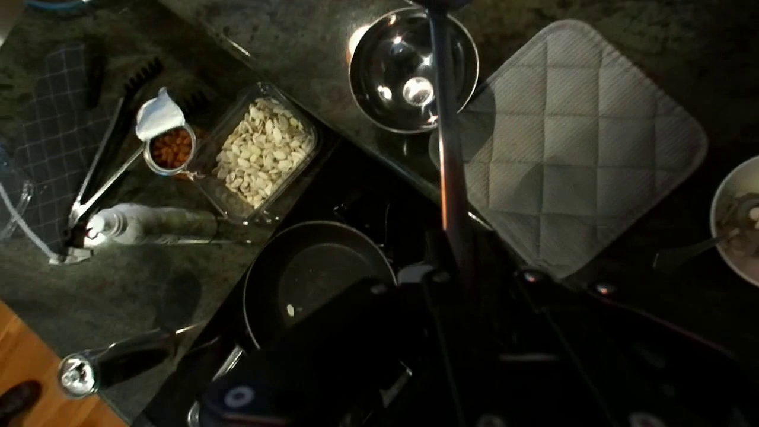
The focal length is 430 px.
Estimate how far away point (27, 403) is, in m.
1.69
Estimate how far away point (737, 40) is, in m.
0.42
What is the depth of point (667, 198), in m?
0.42
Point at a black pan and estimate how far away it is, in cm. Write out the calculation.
Location: (320, 257)
Endpoints: (243, 302), (371, 241)
Size in the image = sqrt((371 - 243)^2 + (302 - 241)^2) = 142 px
Real size: about 19.2 cm
Depth = focal length * real size / size in the image = 430 * 19.2 / 142 = 58.1 cm
